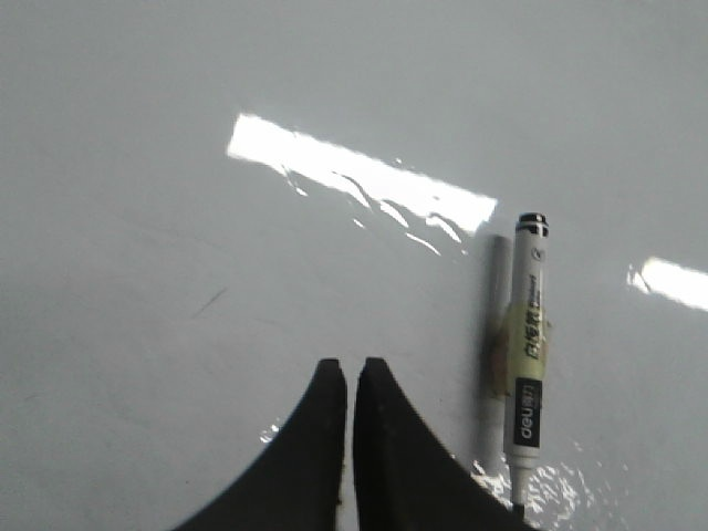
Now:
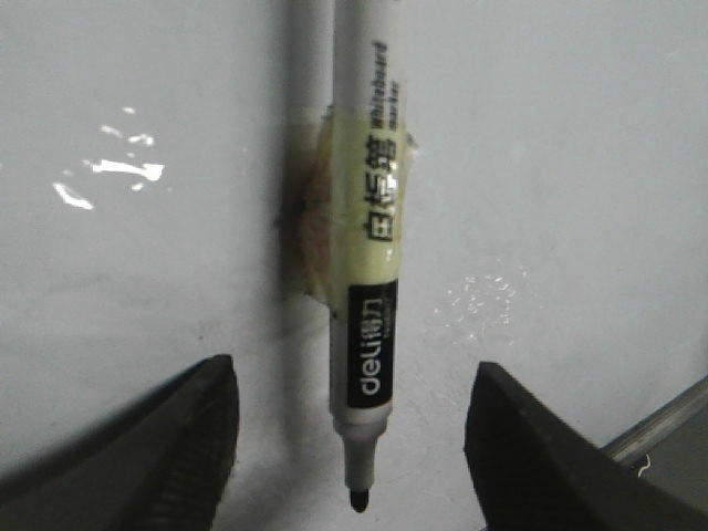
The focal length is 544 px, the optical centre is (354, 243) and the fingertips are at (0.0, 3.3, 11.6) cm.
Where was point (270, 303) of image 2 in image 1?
[473, 396]
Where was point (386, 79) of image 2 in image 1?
[535, 289]
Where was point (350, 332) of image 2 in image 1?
[516, 401]
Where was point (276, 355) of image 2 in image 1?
[475, 428]
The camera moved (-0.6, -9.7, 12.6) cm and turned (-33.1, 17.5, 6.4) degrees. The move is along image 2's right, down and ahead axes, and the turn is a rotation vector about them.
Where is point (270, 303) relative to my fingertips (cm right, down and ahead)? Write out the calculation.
Same point in image 1: (473, 396)
Lens distortion: small
Without the rotation = (473, 396) rotated by (33.1, -17.5, -6.4) degrees = (299, 66)
Parallax in y = 66 - 303 = -237 px
Pixels from centre = 66 - 243 = -177 px
Depth = (focal length · move down - pixels from centre · move ahead) / parallax = (544 · (-9.7) - (-177) · 12.6) / (-237) = (-5276.8 - (-2230.2)) / (-237) = -3046.6 / (-237) = 12.9 cm
Right of the camera = (x - centre x) · depth / focal length = (270 - 354) · 12.9 / 544 = -2.0 cm
Down from the camera = (y - centre y) · depth / focal length = (303 - 243) · 12.9 / 544 = 1.4 cm
Offset = (right, down, depth) - fingertips = (-2.0, 1.4, 12.9) - (0.0, 3.3, 11.6) = (-2.0, -1.9, 1.3) cm
Between the fingers? no
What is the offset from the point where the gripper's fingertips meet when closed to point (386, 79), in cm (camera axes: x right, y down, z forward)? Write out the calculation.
Same point in image 1: (535, 289)
Lens distortion: small
Without the rotation = (535, 289) rotated by (33.1, -17.5, -6.4) degrees = (356, -58)
Parallax in y = -58 - 79 = -137 px
Pixels from centre = -58 - 243 = -301 px
Depth = (focal length · move down - pixels from centre · move ahead) / parallax = (544 · (-9.7) - (-301) · 12.6) / (-137) = (-5276.8 - (-3792.6)) / (-137) = -1484.2 / (-137) = 10.8 cm
Right of the camera = (x - centre x) · depth / focal length = (386 - 354) · 10.8 / 544 = 0.6 cm
Down from the camera = (y - centre y) · depth / focal length = (79 - 243) · 10.8 / 544 = -3.3 cm
Offset = (right, down, depth) - fingertips = (0.6, -3.3, 10.8) - (0.0, 3.3, 11.6) = (0.6, -6.6, -0.8) cm
Between the fingers? no
